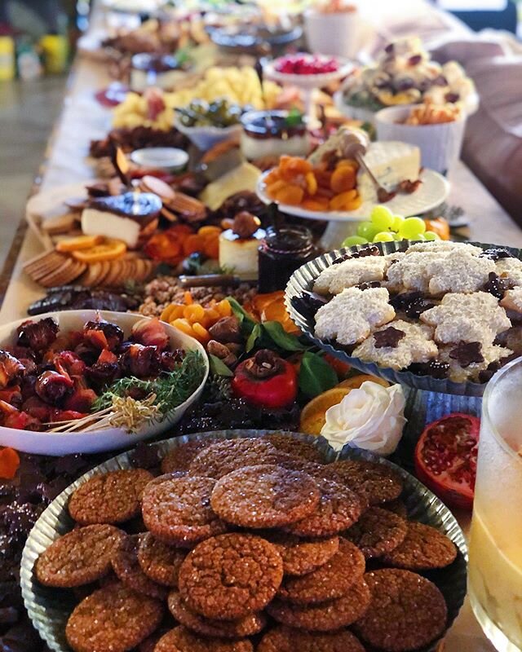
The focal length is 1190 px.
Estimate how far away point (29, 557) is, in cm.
97.2
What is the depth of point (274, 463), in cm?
100.4
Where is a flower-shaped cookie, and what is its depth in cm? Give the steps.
Position in the image: (398, 345)
Edge pixels: (353, 351), (433, 341)
Apparent size = sqrt((433 - 353)^2 + (351 - 341)^2) = 81 px
Actual size ≈ 7.1 cm
Depth = focal length * actual size / apparent size = 1190 * 7.1 / 81 = 104.3 cm
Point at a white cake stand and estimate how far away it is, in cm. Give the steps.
Position in the image: (352, 218)
Edge pixels: (264, 203), (447, 196)
Apparent size = sqrt((447 - 264)^2 + (203 - 196)^2) = 183 px
Actual size ≈ 22.4 cm
Depth = focal length * actual size / apparent size = 1190 * 22.4 / 183 = 145.7 cm
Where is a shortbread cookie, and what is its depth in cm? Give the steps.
Position in the image: (467, 319)
Edge pixels: (421, 319), (506, 317)
Apparent size = sqrt((506 - 421)^2 + (319 - 317)^2) = 85 px
Actual size ≈ 7.6 cm
Depth = focal length * actual size / apparent size = 1190 * 7.6 / 85 = 106.4 cm
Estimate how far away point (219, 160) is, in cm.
169.4
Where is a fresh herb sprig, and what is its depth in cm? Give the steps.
Position in the image: (160, 385)
Edge pixels: (93, 405), (204, 373)
Apparent size = sqrt((204 - 93)^2 + (405 - 373)^2) = 116 px
Actual size ≈ 11.1 cm
Depth = focal length * actual size / apparent size = 1190 * 11.1 / 116 = 113.9 cm
